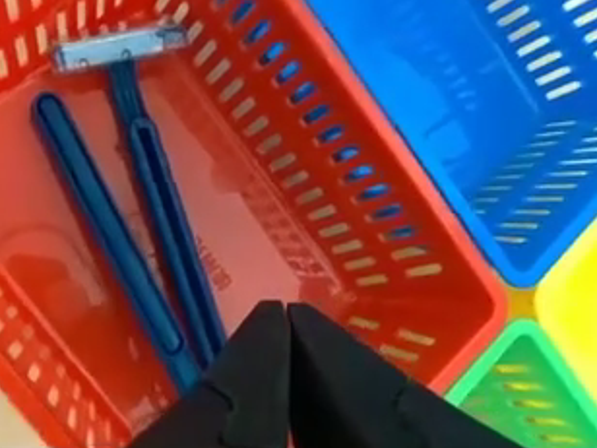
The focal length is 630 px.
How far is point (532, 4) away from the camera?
0.788 ft

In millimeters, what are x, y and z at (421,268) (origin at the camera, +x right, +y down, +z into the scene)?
(35, 13, 187)

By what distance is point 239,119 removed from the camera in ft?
0.653

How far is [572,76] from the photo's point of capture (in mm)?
247

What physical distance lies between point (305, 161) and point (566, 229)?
0.255 feet

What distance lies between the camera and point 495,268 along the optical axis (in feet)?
0.577

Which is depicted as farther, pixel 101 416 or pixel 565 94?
pixel 565 94

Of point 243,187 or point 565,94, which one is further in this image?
point 565,94

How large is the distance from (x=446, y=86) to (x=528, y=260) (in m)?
0.089

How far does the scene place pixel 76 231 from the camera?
0.181 meters

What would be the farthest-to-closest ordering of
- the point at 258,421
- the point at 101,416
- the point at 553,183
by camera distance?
the point at 553,183 > the point at 101,416 > the point at 258,421

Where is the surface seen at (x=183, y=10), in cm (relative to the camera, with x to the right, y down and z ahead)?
(-3.5, -6.4, 18.6)

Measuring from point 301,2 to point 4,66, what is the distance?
83 millimetres

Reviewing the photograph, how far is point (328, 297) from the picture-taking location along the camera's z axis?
0.213 m

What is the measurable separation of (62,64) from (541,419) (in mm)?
176

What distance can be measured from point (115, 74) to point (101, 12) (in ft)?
0.062

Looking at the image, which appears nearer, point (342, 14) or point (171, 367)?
point (171, 367)

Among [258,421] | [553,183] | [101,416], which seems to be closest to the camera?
[258,421]

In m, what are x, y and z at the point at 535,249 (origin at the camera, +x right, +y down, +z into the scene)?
(0.067, 0.007, 0.187)

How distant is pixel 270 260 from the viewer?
0.206 m

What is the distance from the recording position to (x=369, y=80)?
0.164 metres

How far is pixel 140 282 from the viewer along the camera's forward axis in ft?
0.571
